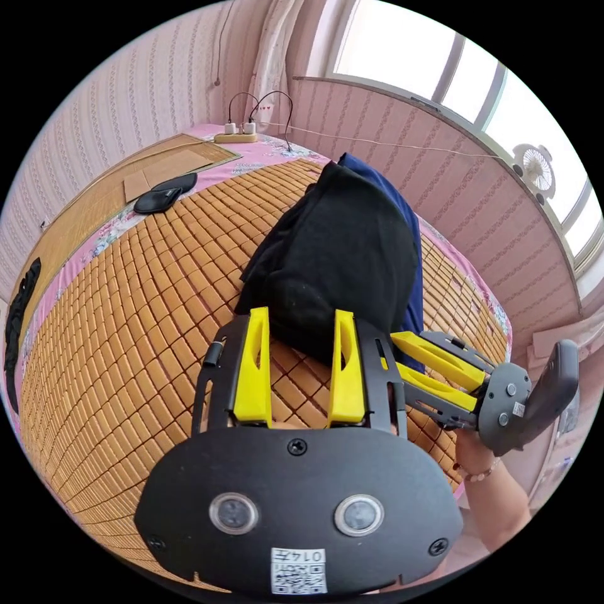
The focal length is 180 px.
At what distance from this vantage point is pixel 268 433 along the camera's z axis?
0.050 meters
